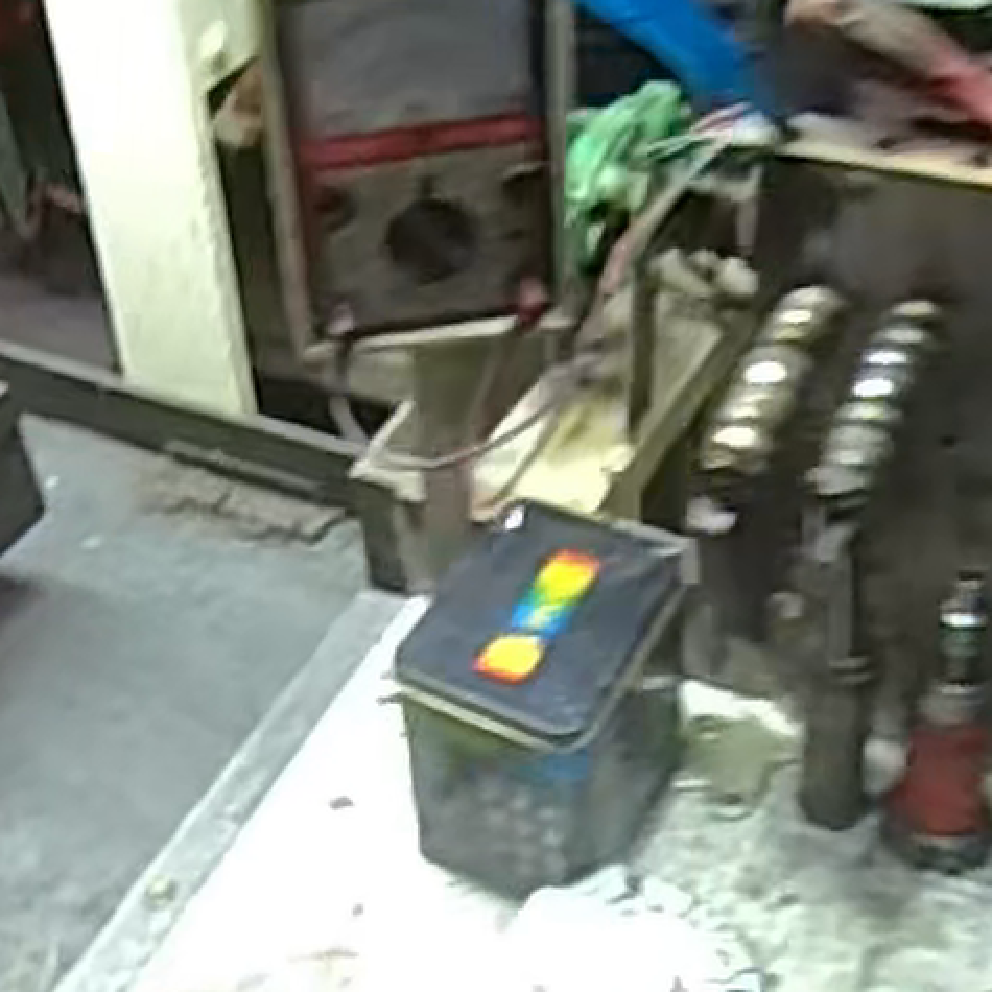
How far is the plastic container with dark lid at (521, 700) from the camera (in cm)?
77.1
